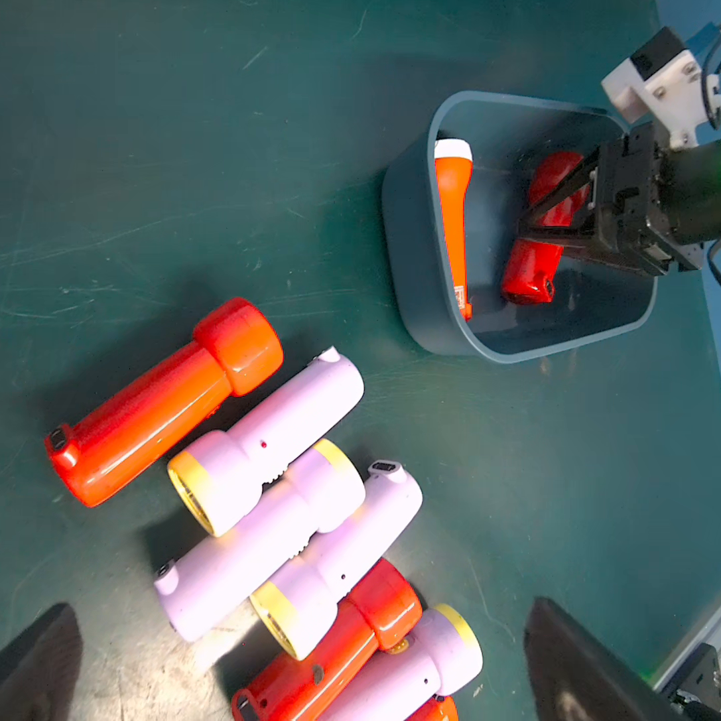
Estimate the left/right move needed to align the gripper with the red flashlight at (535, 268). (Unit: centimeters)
19.0 cm right
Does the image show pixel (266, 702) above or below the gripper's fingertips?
below
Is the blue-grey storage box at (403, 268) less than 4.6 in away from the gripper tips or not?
no
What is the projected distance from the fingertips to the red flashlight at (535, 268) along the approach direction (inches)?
11.2 in
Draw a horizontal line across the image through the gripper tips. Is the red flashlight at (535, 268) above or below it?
above
